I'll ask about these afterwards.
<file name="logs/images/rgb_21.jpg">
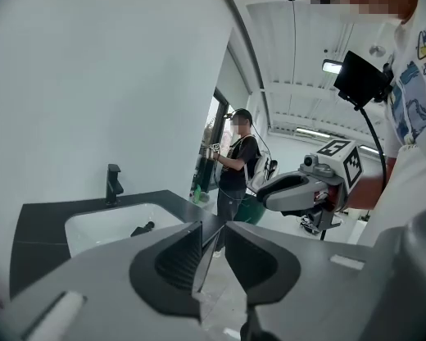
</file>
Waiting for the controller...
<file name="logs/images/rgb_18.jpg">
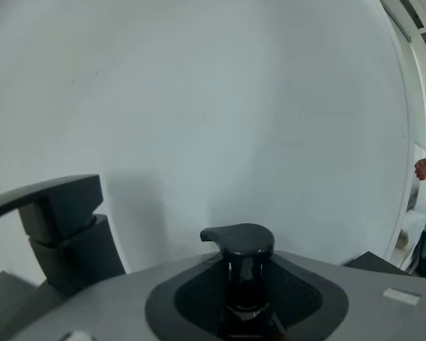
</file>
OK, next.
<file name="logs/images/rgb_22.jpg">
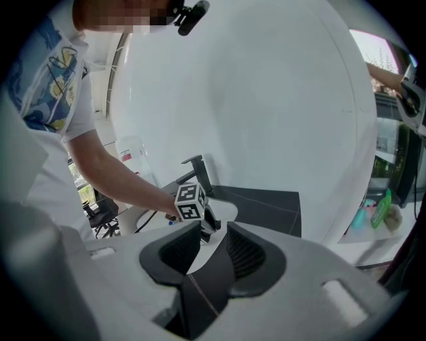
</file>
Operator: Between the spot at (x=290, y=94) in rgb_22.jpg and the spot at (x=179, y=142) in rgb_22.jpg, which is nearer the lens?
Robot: The spot at (x=290, y=94) in rgb_22.jpg.
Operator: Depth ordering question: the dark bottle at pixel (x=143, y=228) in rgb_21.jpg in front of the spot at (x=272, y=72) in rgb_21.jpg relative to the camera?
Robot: Yep.
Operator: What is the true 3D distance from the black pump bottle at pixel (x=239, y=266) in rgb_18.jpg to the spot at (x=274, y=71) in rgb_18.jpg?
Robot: 0.17 meters.
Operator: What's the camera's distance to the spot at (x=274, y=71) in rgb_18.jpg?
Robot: 0.12 meters.
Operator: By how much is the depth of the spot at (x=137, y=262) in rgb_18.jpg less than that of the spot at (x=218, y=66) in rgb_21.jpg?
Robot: 0.80 meters.
